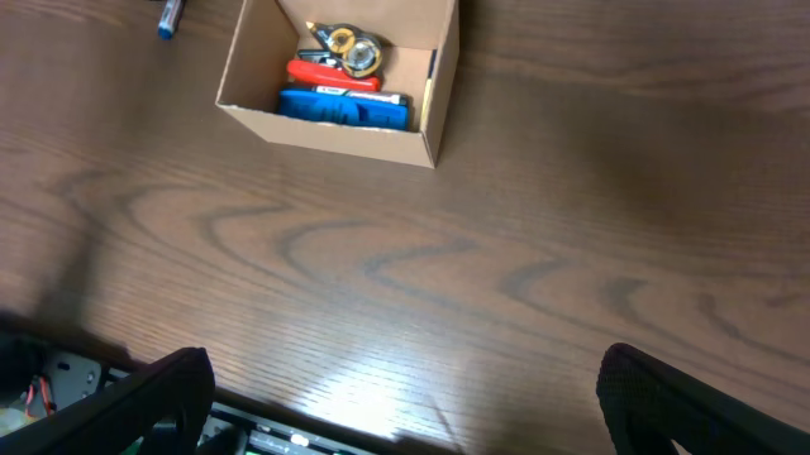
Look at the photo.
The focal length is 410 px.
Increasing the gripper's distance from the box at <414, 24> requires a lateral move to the left.
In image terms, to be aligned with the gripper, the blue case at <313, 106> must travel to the right.
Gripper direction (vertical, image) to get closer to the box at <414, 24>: up.
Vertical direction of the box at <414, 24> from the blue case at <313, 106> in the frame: up
